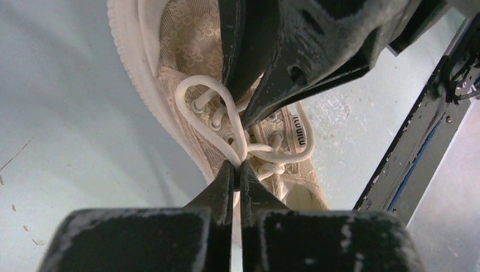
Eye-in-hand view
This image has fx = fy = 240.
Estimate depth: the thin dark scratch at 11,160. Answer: 0.151 metres
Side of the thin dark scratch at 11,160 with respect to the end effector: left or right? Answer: Left
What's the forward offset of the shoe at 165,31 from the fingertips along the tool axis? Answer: 0.052 metres
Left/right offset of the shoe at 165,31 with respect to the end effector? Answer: 0.040 metres left
